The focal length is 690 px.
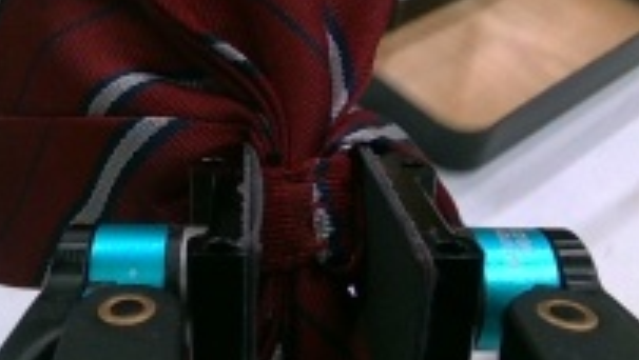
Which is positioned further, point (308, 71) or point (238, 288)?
point (308, 71)

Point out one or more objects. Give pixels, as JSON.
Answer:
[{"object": "bow tie", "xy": [172, 61]}]

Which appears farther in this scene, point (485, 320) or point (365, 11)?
point (365, 11)

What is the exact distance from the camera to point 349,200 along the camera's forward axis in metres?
0.094

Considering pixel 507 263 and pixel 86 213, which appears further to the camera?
pixel 86 213

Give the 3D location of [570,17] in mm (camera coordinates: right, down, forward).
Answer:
(147, -97, 425)

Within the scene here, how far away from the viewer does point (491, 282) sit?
0.075 metres

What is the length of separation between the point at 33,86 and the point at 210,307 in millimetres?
50

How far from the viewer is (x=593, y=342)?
0.205 ft

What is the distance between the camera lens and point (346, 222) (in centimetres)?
9.4

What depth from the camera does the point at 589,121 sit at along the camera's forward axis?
1.226ft

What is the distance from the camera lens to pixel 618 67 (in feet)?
1.271

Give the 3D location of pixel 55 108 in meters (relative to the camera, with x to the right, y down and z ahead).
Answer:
(-0.039, -0.010, 0.097)

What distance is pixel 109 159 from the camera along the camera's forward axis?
0.095 meters

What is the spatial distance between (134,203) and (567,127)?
31.3 centimetres

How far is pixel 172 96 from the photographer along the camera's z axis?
94 millimetres

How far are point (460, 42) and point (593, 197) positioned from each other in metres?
0.116
